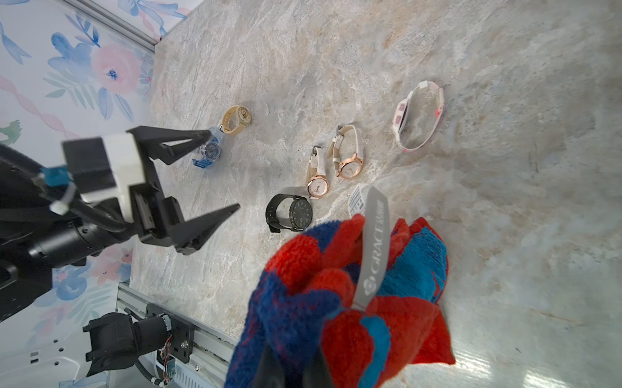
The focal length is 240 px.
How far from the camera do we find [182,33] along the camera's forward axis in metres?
0.662

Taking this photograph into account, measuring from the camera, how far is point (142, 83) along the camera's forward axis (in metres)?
0.784

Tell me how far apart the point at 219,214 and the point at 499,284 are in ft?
0.945

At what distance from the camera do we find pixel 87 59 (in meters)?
0.668

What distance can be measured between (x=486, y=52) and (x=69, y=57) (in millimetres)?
946

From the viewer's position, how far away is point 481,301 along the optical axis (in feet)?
0.780

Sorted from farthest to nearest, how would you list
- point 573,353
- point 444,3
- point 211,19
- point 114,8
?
point 114,8
point 211,19
point 444,3
point 573,353

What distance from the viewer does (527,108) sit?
0.236 meters

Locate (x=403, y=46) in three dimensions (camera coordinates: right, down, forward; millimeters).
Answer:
(114, -171, 309)

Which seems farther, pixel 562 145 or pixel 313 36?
pixel 313 36

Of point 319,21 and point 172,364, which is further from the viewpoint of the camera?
point 172,364

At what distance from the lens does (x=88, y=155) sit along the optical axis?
180 mm

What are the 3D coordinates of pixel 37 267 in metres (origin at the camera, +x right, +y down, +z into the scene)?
(-0.278, 0.070, 0.232)

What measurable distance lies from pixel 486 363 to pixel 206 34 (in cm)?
75.2

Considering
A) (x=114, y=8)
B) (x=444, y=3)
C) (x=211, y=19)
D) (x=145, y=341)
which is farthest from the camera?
(x=114, y=8)

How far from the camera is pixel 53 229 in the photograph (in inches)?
8.98

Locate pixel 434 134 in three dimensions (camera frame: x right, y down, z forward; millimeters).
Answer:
(137, -62, 278)

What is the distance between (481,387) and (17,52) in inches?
41.32

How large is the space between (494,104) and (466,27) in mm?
90

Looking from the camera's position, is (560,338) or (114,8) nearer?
(560,338)

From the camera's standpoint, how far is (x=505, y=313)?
22.7 centimetres

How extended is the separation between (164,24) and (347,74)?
2.307ft

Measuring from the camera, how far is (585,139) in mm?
213
